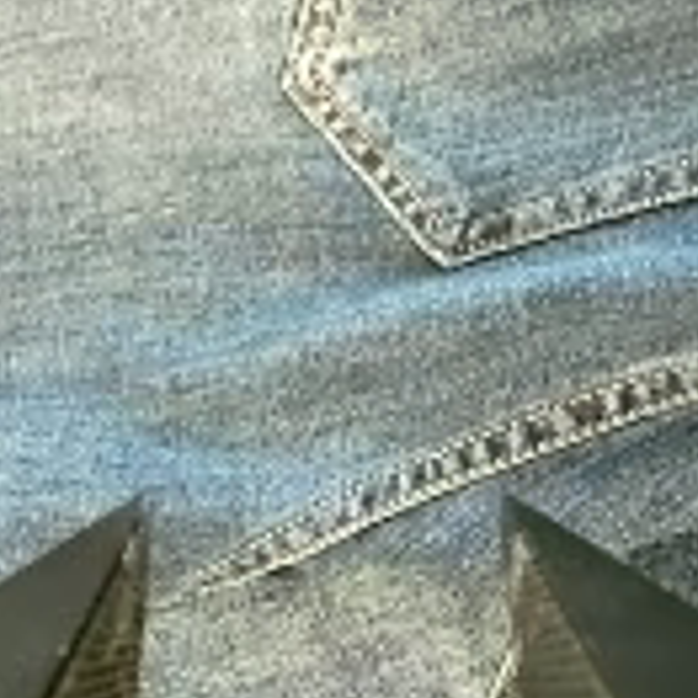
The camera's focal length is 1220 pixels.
<question>Tell me the distance from the viewpoint to the spot at 130,167.</question>
<answer>311 mm</answer>
<question>Along the viewing direction, how far away is the spot at 428,66?</question>
<answer>285 mm</answer>
<question>distance from camera to the spot at 530,2?</question>
<answer>279 mm</answer>
<question>depth from camera for the spot at 695,471</question>
<answer>262 mm</answer>
<question>What is the distance between the spot at 567,237 and the spot at 338,2, measured point to point?</question>
<answer>78 mm</answer>
<question>how about the spot at 674,482, is it farther than 400 mm from the camera</question>
<answer>Nope</answer>
<question>From the camera, how far is the spot at 567,237?</question>
<answer>276 mm</answer>
<question>What is the distance between the camera and the spot at 338,2?</question>
<answer>291 mm</answer>
